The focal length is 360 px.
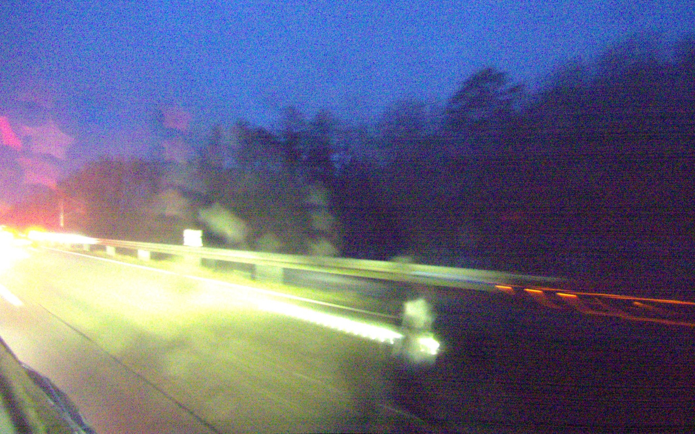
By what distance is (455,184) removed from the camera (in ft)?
134

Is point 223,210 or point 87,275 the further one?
point 223,210

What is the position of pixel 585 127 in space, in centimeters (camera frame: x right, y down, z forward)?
(1681, -598, 2499)

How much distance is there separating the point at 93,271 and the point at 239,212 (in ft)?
175

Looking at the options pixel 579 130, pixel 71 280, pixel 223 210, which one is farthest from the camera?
pixel 223 210

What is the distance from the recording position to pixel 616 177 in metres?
30.8

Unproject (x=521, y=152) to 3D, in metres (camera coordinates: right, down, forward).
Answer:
(15.22, -5.22, 30.65)

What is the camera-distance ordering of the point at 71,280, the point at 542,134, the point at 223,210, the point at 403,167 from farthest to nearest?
the point at 223,210
the point at 403,167
the point at 542,134
the point at 71,280

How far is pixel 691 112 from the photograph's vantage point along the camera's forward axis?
2031 cm

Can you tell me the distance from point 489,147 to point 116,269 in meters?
32.0

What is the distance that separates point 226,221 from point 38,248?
46.5 m

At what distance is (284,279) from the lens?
31930 millimetres

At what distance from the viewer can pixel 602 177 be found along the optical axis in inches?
1255

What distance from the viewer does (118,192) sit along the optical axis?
76.0 m

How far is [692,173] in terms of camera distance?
18805mm

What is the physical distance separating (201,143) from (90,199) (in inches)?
1510

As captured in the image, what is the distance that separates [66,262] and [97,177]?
242ft

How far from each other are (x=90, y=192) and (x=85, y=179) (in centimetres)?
1045

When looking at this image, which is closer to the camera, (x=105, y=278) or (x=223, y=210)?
(x=105, y=278)

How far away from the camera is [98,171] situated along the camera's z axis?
246 ft

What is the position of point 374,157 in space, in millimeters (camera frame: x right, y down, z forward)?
(3478, -6205, 39252)

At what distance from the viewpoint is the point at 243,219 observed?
6164cm

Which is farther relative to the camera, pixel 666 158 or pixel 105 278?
pixel 666 158
